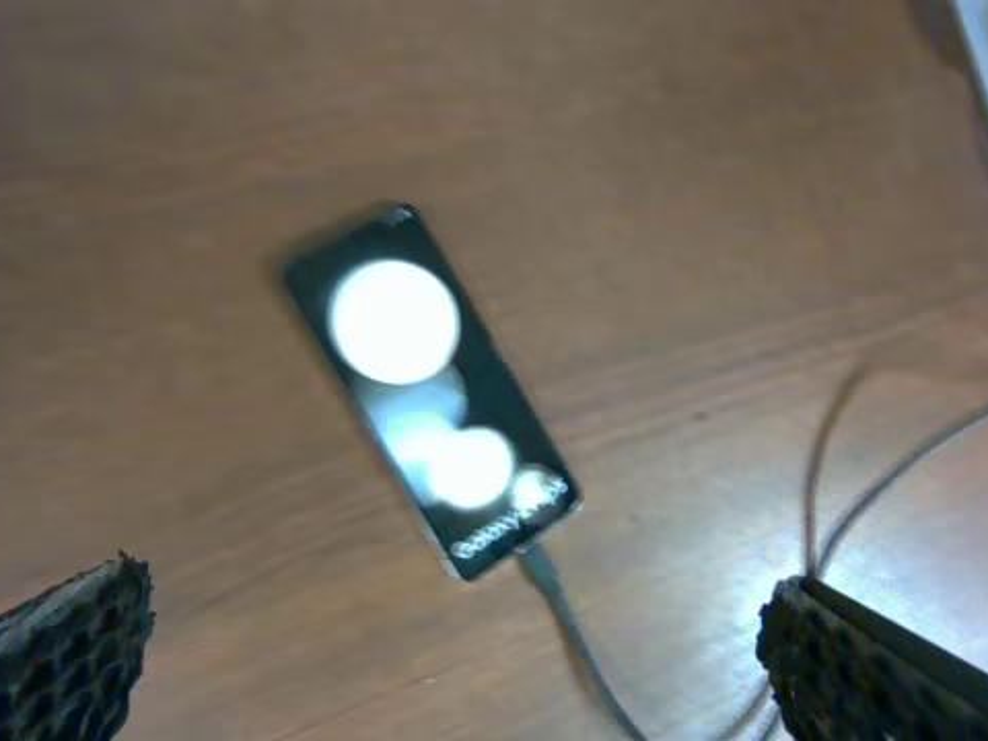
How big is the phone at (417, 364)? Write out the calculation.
Actual span ≈ 16.6 cm
Edge pixels: (341, 232), (523, 546)
Span in pixels = √((523 - 341)² + (546 - 232)²) = 363 px
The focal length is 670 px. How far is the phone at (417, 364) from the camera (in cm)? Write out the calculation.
Distance from the camera = focal length · actual span / span in pixels = 670 · 16.6 / 363 = 30.6 cm
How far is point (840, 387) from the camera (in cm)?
36.9
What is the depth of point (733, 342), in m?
0.354
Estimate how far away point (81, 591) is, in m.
0.082
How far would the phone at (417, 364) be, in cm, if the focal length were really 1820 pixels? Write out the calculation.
Distance from the camera = focal length · actual span / span in pixels = 1820 · 16.6 / 363 = 83.2 cm
